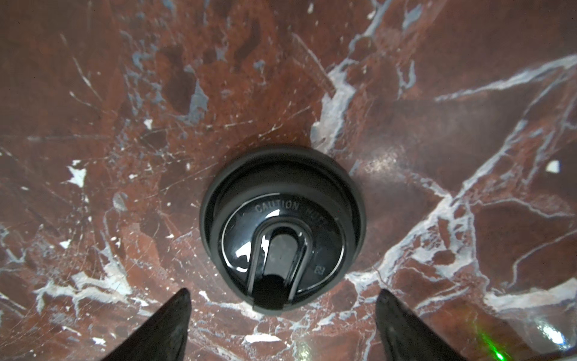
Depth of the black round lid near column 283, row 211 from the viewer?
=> 9.3 centimetres.
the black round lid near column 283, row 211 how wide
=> 8.1 centimetres.
